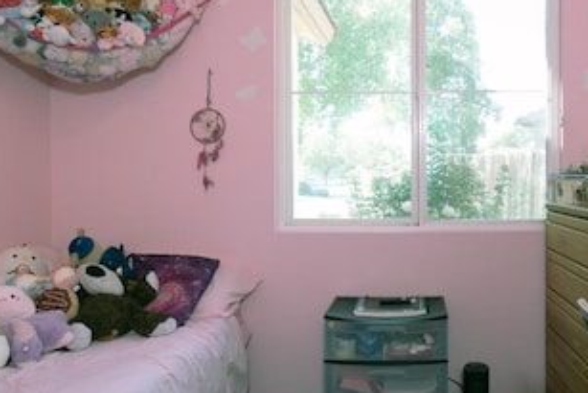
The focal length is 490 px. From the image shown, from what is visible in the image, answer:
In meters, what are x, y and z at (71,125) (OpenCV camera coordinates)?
(-1.08, -0.38, 2.89)

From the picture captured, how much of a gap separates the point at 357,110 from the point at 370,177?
0.37 metres

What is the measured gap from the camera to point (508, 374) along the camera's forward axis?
233 centimetres

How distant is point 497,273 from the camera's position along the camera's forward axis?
2.33 m

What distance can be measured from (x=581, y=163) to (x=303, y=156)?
1.45 metres

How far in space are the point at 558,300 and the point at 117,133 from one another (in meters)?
2.36

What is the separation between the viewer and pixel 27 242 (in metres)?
2.81

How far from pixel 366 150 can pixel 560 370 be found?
144 centimetres

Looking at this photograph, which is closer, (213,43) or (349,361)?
(349,361)

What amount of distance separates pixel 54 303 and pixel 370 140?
153 cm

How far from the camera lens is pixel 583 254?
1.70 meters

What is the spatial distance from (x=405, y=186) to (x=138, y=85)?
1.47 m

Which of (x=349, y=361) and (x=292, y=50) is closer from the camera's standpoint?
(x=349, y=361)

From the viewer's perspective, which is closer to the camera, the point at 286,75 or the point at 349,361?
the point at 349,361

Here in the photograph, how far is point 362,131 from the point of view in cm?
258

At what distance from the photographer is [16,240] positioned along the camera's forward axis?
2751 millimetres

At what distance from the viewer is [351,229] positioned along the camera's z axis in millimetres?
2529

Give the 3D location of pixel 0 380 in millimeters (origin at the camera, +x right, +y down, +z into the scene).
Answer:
(-892, 588, 1904)

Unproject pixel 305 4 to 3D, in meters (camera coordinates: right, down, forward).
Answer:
(0.09, -1.03, 2.64)

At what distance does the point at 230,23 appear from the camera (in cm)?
261

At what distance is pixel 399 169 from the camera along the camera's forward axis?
8.33ft
